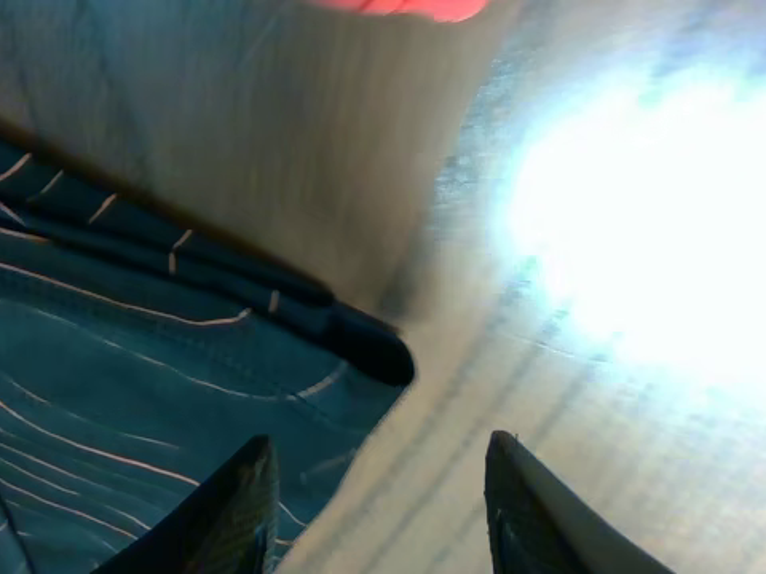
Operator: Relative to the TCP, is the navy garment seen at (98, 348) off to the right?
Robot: Nope
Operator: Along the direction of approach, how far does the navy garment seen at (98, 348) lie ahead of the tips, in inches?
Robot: 1.4
